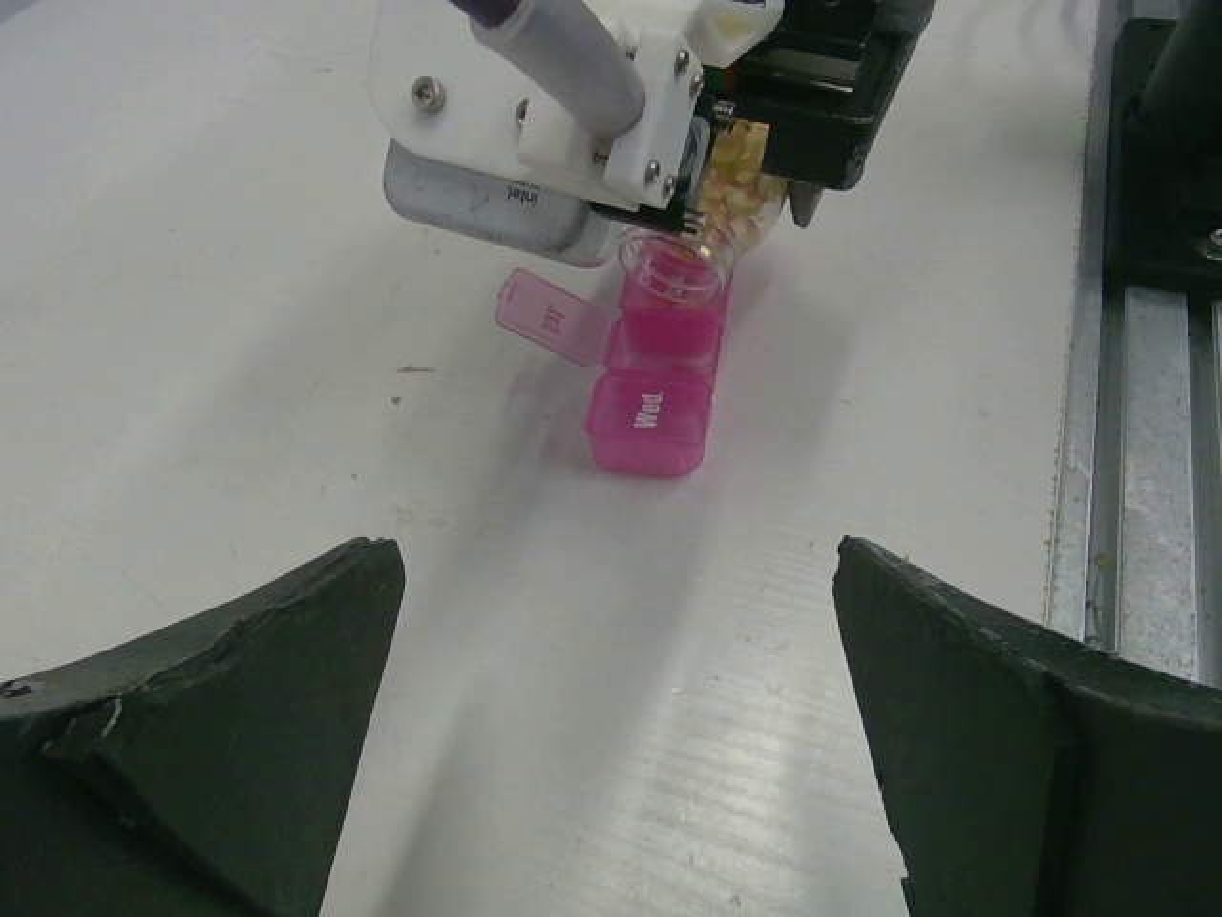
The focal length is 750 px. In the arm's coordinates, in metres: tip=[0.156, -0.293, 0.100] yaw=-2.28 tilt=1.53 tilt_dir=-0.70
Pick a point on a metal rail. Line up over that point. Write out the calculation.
Metal rail: at (1146, 440)
Spot straight below the gripper: (639, 700)
Error right in the picture ~ 0.172 m
Error up in the picture ~ 0.085 m
Picture right, in the arm's axes = (cos(yaw), sin(yaw)) = (cos(-2.28), sin(-2.28)) = (-0.651, -0.759)
Picture up, in the arm's axes = (-sin(yaw), cos(yaw)) = (0.759, -0.651)
Move = error right * picture right + error up * picture up = 0.172 * (-0.651, -0.759) + 0.085 * (0.759, -0.651) = (-0.047, -0.186) m
New position = tip + move = (0.156, -0.293) + (-0.047, -0.186) = (0.109, -0.479) m
Distance to move = sqrt((-0.047)**2 + (-0.186)**2) = 0.192 m
Lined up to begin with (within 0.02 m)? 0.192 >= 0.02, so no
